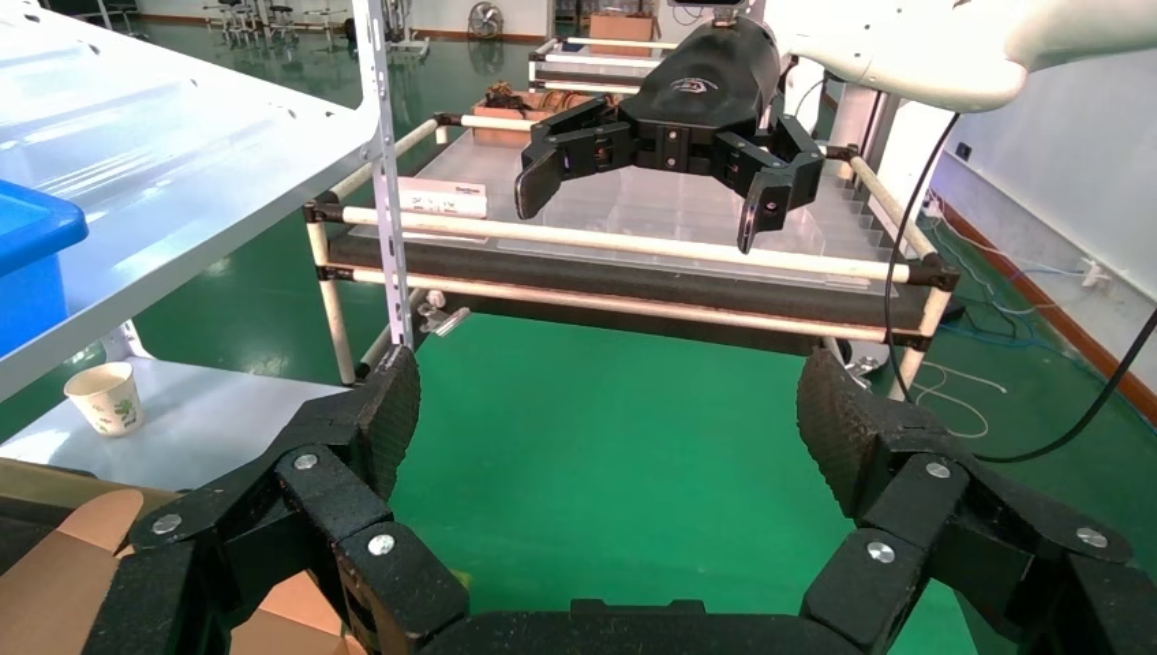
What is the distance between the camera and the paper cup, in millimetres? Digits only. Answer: 761
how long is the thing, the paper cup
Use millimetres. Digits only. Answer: 99
